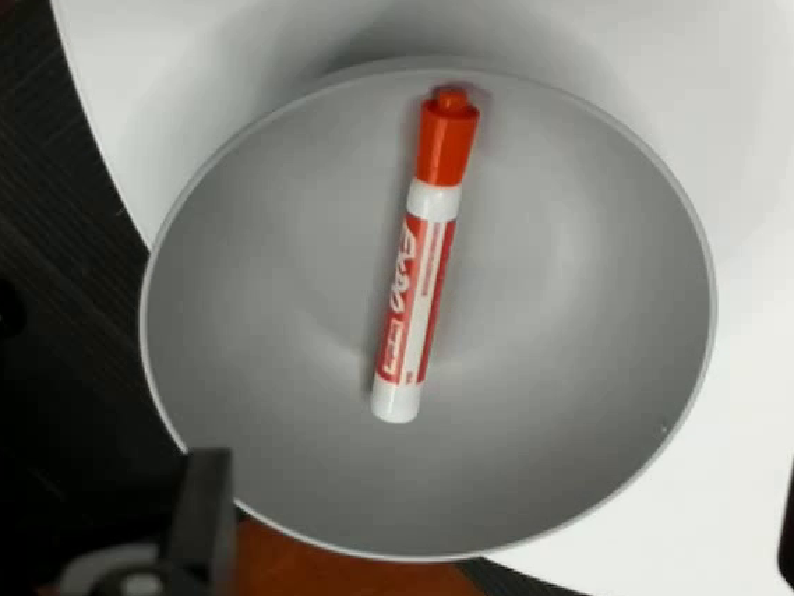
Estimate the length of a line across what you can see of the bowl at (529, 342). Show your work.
Physical size ≈ 16.9 cm
Opposite edges: (375, 558), (479, 72)
Apparent size = √((479 − 375)² + (558 − 72)²) = 497 px
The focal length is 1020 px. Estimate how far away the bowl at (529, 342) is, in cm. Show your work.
Depth = focal length × physical size / apparent size = 1020 × 16.9 / 497 = 34.7 cm
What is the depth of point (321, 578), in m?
1.373
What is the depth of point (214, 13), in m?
0.319
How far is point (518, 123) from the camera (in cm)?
32.6
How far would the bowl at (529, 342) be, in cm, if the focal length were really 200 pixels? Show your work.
Depth = focal length × physical size / apparent size = 200 × 16.9 / 497 = 6.8 cm
